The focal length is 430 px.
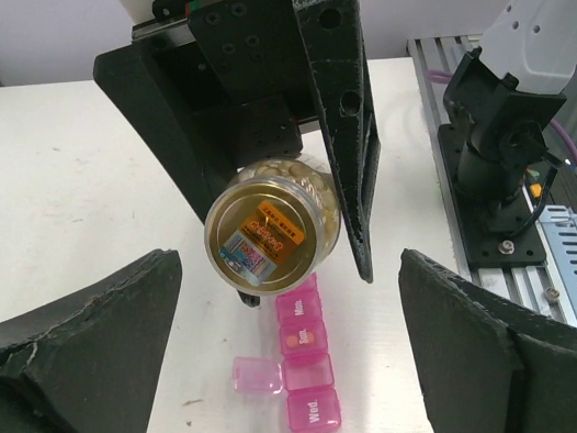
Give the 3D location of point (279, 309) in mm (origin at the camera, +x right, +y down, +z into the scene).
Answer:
(-8, 81, 379)

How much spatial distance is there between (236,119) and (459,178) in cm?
31.5

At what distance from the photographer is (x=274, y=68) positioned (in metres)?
0.178

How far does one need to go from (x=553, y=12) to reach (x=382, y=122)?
256mm

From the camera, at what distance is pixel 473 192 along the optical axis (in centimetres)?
43.2

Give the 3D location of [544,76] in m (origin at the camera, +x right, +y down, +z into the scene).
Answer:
(0.193, -0.105, 0.320)

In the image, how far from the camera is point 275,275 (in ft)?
0.473

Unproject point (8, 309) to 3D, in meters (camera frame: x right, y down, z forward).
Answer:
(-0.284, 0.094, 0.432)

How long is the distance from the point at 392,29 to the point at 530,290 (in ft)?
1.440

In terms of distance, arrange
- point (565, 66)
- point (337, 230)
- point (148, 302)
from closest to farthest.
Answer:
point (148, 302) < point (337, 230) < point (565, 66)

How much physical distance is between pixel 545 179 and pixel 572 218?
0.150 feet

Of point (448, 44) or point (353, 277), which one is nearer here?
point (353, 277)

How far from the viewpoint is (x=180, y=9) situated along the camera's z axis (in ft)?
0.532

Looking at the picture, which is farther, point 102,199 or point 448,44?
point 448,44

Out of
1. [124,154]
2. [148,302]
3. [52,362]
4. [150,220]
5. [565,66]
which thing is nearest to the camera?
[52,362]

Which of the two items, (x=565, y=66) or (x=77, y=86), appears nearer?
(x=565, y=66)

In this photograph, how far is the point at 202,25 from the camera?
0.156m

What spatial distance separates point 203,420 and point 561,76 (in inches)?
15.23

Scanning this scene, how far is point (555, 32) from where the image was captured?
301mm

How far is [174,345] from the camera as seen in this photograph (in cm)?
38.8

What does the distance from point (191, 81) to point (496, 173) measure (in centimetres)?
31.8

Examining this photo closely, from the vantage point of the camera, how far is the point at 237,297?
1.351 feet

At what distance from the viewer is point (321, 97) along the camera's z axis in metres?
0.164
